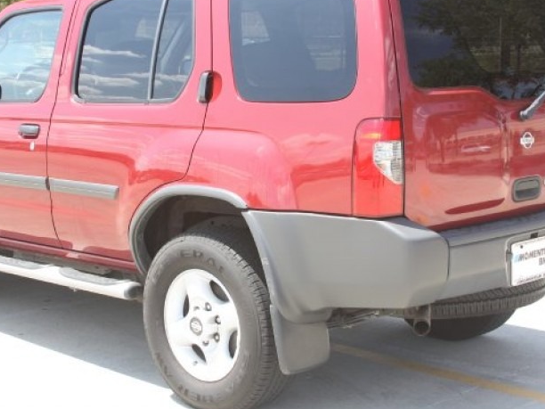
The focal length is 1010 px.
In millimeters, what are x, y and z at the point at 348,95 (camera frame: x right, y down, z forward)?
(309, -441, 4125)

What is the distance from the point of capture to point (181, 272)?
4701 millimetres

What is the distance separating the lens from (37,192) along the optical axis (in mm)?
5439

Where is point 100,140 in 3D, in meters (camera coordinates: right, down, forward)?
(-0.86, -0.32, 5.04)

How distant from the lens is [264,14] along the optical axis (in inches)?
177

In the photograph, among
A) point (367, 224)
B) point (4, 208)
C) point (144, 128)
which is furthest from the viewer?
point (4, 208)

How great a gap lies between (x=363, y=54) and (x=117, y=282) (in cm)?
184

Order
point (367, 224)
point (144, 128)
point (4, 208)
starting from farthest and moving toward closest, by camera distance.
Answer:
point (4, 208) → point (144, 128) → point (367, 224)

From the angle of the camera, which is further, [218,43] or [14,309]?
[14,309]

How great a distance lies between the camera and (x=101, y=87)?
17.0ft

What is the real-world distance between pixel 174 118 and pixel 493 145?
1453 millimetres

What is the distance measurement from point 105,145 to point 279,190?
1162 millimetres

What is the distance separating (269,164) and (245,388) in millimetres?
999

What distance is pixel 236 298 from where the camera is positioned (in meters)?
4.45

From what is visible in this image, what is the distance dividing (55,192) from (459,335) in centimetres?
240

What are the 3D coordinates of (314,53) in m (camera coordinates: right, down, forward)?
(0.18, -0.64, 4.29)

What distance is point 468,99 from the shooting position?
4.32m

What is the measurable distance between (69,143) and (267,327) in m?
1.57

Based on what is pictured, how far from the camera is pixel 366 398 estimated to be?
495 cm

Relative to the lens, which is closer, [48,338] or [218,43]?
[218,43]

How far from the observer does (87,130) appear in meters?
5.12

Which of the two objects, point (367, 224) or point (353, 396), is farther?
point (353, 396)

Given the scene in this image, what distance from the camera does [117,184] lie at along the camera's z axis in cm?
496
